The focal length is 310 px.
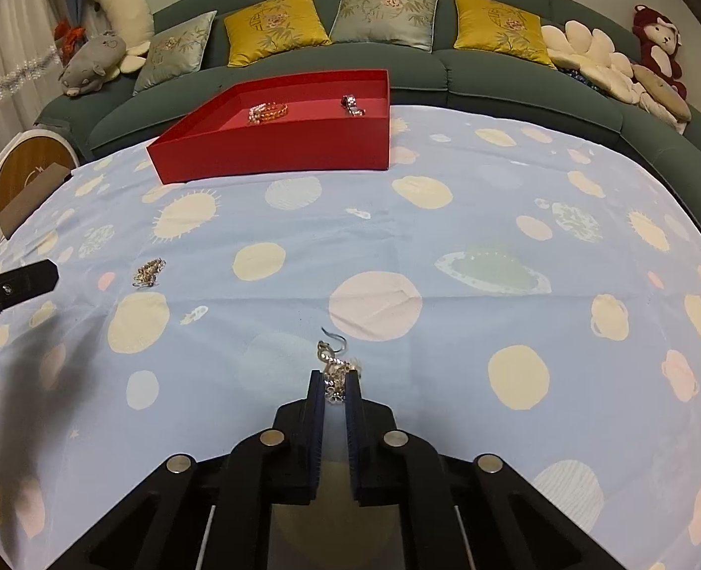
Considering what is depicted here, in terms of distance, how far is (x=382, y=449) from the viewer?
76 millimetres

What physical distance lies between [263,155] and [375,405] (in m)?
0.232

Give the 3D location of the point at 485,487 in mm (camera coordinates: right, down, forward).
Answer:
(34, 49, 57)

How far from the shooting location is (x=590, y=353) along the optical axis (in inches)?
5.11

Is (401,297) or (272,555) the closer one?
(272,555)

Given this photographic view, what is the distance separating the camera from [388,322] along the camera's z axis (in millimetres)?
153

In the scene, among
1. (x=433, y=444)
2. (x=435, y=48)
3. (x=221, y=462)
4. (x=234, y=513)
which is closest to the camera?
(x=234, y=513)

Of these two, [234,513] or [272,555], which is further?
[272,555]

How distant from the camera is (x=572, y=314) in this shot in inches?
5.80

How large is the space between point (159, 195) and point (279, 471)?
0.298m

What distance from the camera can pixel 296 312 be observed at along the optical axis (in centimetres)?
16.0

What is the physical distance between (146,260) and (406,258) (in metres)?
0.191

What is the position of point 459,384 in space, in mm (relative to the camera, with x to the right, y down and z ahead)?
(50, 45, 129)

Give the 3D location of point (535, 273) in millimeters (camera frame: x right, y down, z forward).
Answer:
(117, -9, 168)

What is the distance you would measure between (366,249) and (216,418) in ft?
0.420

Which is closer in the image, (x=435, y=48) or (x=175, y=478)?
(x=175, y=478)

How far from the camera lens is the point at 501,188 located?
229mm

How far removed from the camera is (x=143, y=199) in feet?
0.862

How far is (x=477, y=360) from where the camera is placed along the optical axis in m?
0.136

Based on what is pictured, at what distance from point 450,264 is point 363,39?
4.009 feet

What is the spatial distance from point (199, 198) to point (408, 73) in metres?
0.780

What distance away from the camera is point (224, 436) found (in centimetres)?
11.7

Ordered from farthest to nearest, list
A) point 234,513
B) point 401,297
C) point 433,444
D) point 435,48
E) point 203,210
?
point 435,48, point 203,210, point 401,297, point 433,444, point 234,513
